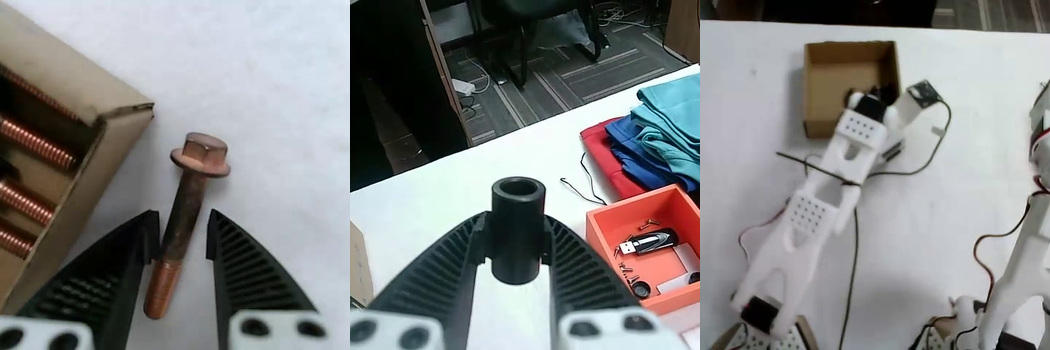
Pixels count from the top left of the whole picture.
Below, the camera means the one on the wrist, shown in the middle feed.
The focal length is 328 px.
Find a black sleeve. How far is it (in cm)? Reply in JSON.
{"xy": [518, 218], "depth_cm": 12.0}
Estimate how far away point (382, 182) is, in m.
0.470
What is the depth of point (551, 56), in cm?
206.7
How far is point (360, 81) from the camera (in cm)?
93.4
